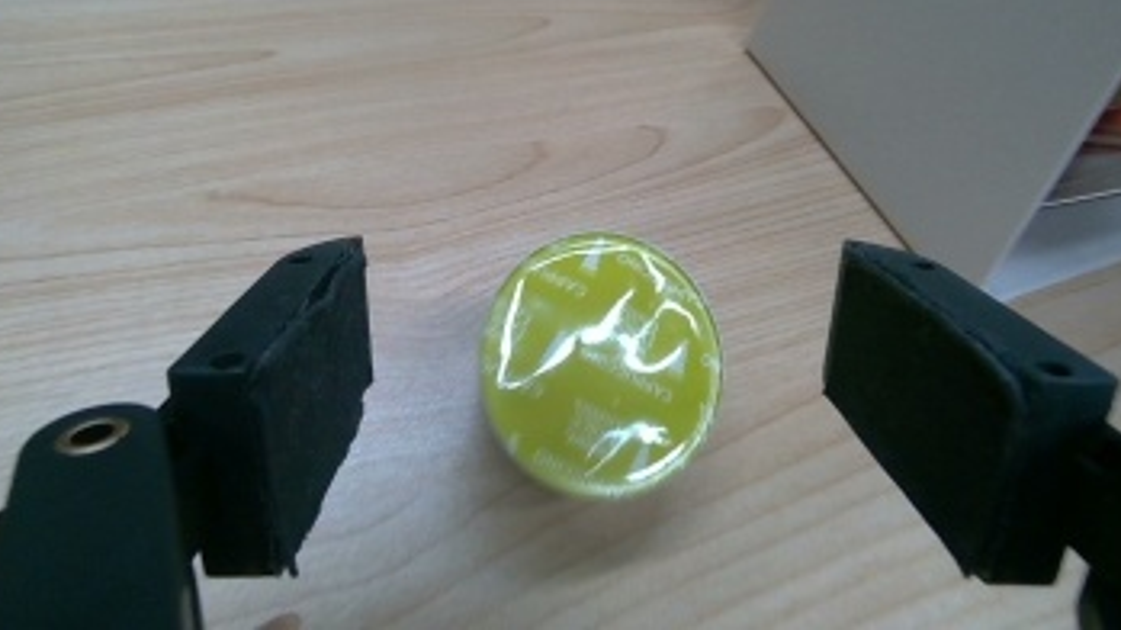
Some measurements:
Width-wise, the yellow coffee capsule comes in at 5 centimeters.
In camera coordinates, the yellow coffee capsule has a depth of 14 centimeters.
